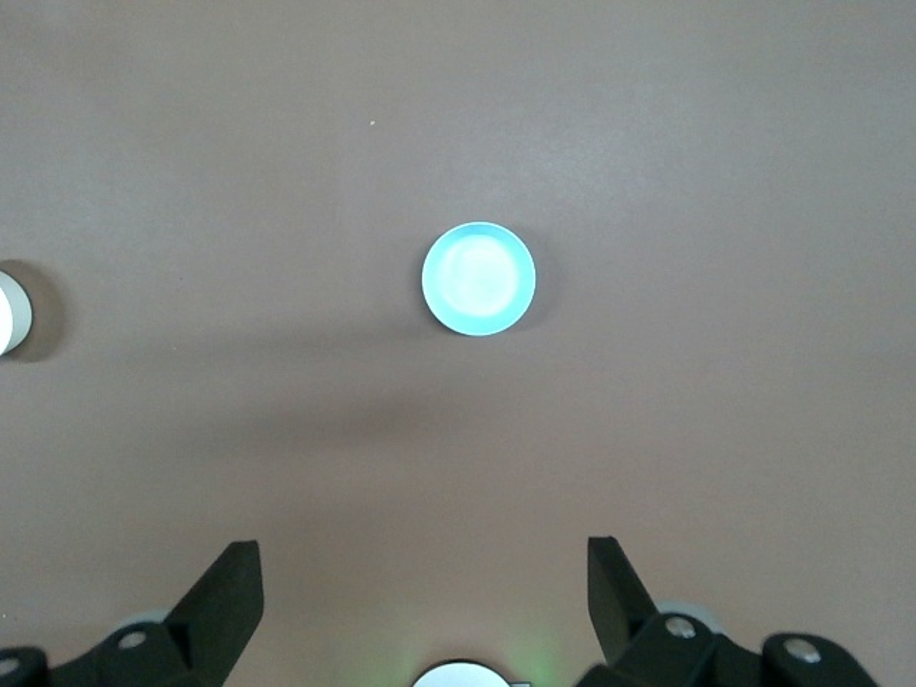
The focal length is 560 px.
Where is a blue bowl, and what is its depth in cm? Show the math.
Location: (478, 276)
Edges: (421, 279), (536, 279)
Size in pixels = 536 - 421 = 115 px
True size ~ 12.3 cm
Distance = focal length * true size / size in pixels = 560 * 12.3 / 115 = 59.9 cm
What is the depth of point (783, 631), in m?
0.707
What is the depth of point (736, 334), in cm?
63.3
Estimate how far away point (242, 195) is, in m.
0.611
